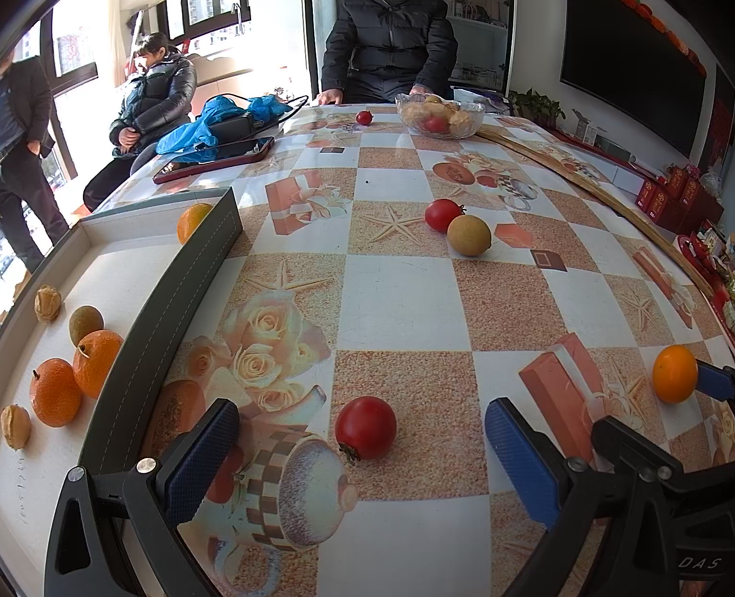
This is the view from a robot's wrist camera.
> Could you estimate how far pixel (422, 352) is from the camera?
That's 130 mm.
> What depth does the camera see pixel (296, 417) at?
Estimated at 108 mm.
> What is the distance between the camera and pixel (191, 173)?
About 290 mm.
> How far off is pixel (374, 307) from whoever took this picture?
Its depth is about 147 mm.
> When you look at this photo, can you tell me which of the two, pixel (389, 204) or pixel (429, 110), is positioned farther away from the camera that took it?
The more distant is pixel (429, 110).
